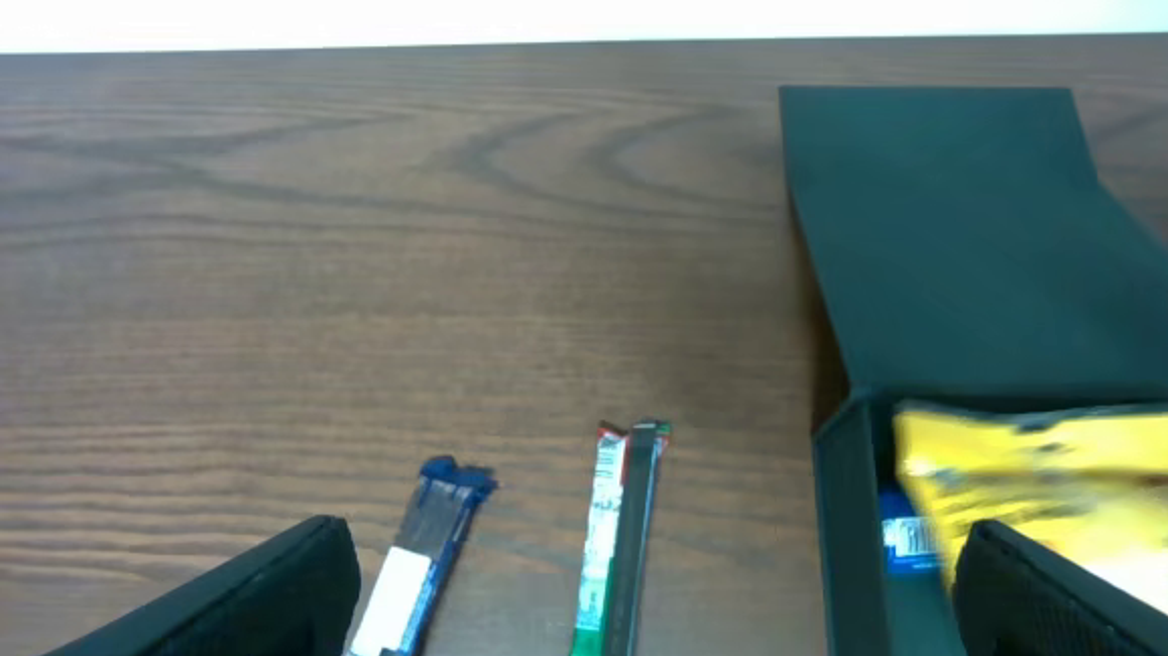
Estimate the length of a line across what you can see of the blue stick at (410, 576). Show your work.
Real span ≈ 3.1 cm
Edges: (384, 565), (443, 590)
Apparent span = √((443 − 384)² + (590 − 565)²) = 64 px
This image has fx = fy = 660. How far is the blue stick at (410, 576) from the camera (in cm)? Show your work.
Depth = focal length × real span / apparent span = 660 × 3.1 / 64 = 32.0 cm
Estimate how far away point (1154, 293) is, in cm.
33.4
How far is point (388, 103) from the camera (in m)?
0.442
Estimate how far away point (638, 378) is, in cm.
36.8
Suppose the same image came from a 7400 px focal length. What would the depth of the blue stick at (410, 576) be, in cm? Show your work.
Depth = focal length × real span / apparent span = 7400 × 3.1 / 64 = 358.4 cm
